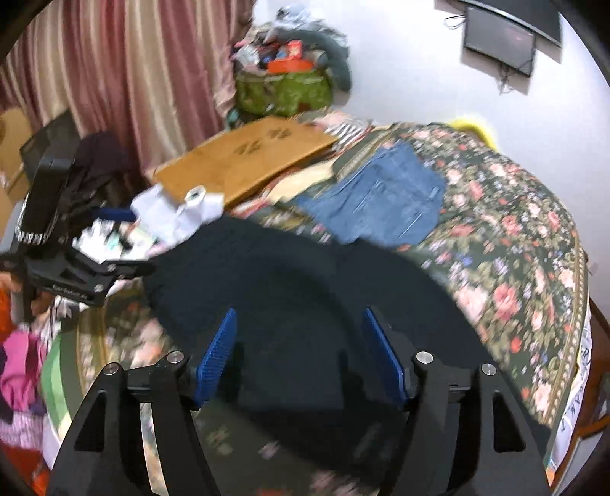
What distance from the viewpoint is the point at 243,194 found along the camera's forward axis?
1.718ft

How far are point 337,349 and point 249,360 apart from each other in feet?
0.216

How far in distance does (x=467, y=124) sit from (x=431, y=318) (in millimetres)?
1358

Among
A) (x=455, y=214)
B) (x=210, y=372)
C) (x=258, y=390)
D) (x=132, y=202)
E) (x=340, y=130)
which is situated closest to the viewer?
(x=210, y=372)

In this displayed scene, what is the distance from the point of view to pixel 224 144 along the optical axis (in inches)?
26.74

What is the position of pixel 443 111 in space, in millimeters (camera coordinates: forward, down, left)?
(1004, -830, -853)

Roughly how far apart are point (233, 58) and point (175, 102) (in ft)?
1.829

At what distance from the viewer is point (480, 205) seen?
17.25 inches

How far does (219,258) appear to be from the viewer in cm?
28.3

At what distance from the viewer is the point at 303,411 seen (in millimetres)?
128

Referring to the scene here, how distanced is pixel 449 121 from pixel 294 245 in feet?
4.562

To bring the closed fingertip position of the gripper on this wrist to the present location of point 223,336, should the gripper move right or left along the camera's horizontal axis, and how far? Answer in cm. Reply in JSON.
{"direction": "left", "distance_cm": 3.3}

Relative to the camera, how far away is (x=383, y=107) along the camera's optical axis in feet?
4.152

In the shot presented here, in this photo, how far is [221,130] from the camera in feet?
4.749

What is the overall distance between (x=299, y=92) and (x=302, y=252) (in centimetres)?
136.3

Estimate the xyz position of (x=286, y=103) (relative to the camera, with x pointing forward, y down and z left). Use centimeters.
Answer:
(123.9, -91.6, 6.7)

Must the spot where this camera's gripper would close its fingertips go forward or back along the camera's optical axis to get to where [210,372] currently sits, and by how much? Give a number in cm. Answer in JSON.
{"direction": "back", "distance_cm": 5.4}

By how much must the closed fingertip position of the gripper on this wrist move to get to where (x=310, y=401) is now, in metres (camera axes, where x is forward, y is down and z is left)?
(0.004, 0.061, -0.007)

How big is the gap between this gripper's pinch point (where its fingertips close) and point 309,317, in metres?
0.066

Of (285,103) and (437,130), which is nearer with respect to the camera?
(437,130)

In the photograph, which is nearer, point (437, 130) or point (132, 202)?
point (437, 130)

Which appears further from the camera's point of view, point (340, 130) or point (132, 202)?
point (340, 130)

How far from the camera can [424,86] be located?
3.217 feet

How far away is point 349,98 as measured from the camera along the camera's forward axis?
138.4cm

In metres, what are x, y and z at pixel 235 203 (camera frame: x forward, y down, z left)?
(0.524, -0.115, 0.143)

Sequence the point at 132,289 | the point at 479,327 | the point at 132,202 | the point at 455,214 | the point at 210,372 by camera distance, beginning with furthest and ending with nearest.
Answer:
the point at 132,202 > the point at 455,214 > the point at 132,289 > the point at 479,327 > the point at 210,372

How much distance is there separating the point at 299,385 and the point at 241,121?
1872 mm
